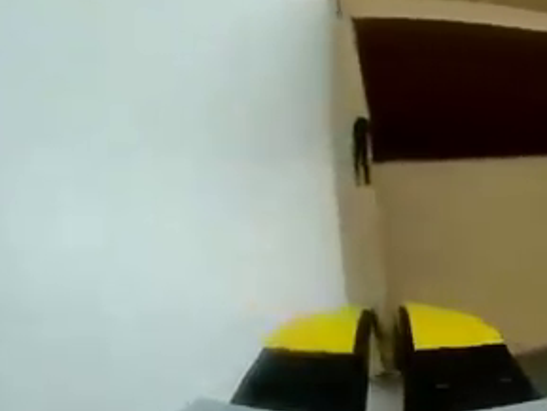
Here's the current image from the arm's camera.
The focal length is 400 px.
Operator: Q: distance between the spot at [260, 38] and the white table at [50, 152]? Roughly is fine.
Robot: That's roughly 183 millimetres.
Operator: The white table at [50, 152] is how far from the camera? Roughly is fine.
Robot: That's 255 millimetres.
Operator: Say which is nearer to the lens: the spot at [292, 398] or the spot at [159, 135].
Robot: the spot at [292, 398]
Operator: camera to the spot at [123, 322] distance pls
Roughly is fine.
Robot: The camera is 202 millimetres from the spot at [123, 322].
Operator: The spot at [125, 152] is how far from the camera? Roughly is fine.
Robot: About 250 millimetres from the camera.
Operator: the depth at the spot at [184, 402]? Roughly is fine.
Robot: 183 millimetres, roughly.
Operator: Camera distance of the spot at [194, 99]? Roughly is fine.
Robot: Roughly 267 millimetres.
Operator: need distance the spot at [125, 152] to the spot at [123, 322]
Roughly is fine.
Robot: Around 108 millimetres.
